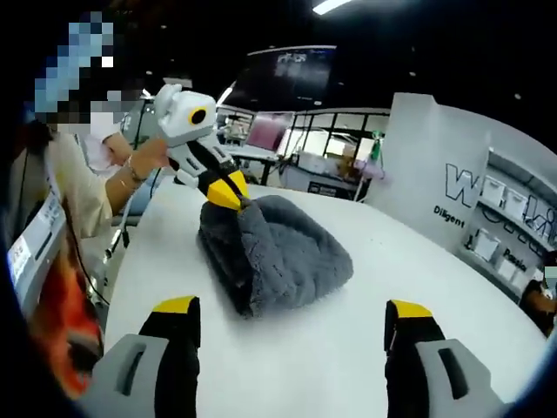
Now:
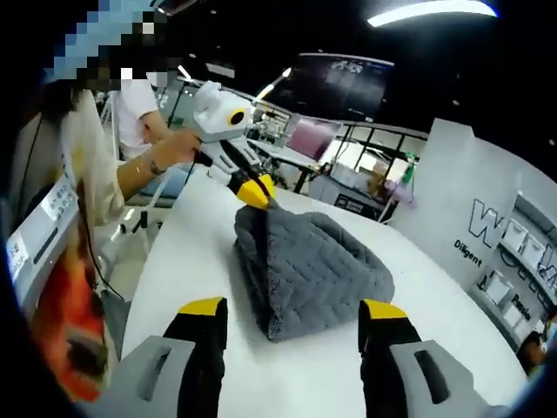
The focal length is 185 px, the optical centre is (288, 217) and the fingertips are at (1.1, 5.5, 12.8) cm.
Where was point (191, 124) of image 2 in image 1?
[156, 133]
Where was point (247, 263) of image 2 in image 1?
[221, 257]
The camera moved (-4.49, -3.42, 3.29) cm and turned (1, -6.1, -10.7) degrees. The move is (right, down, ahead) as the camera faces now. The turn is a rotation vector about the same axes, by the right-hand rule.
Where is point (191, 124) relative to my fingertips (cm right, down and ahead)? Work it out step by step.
Match in image 1: (156, 133)
Lens distortion: too large to triangulate
Depth ≈ 21.0 cm
Right of the camera ≈ -13.8 cm
Down from the camera ≈ -13.0 cm
Offset = (right, down, depth) − fingertips = (-13.8, -13.0, 21.0) − (1.1, 5.5, 12.8) = (-14.9, -18.5, 8.2) cm
Would closing now pinch that exact spot? no
